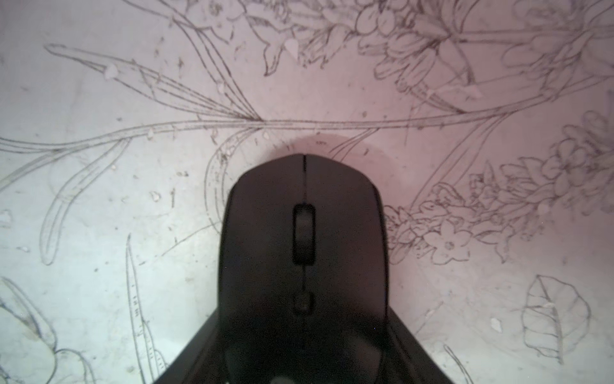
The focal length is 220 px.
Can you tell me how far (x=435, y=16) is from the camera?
8.1 cm

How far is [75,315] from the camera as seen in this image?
99mm

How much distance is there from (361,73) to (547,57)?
0.241 ft

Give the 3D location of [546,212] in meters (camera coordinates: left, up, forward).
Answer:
(-0.109, -0.010, 0.095)

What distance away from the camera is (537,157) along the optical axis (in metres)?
0.091

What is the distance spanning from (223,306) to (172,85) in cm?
7.8

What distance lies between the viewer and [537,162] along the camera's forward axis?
91mm

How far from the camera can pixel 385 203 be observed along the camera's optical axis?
0.093m

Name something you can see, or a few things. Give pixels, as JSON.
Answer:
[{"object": "mouse", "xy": [302, 249]}]

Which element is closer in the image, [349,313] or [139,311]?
[349,313]

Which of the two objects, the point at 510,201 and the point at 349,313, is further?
the point at 510,201

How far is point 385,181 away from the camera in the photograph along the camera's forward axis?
9.1 cm

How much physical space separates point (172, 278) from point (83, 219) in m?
0.043

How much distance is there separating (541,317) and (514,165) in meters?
0.073

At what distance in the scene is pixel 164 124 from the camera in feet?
0.282

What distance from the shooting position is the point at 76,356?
0.336 ft

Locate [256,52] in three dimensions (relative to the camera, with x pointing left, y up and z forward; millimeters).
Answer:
(17, 48, 82)
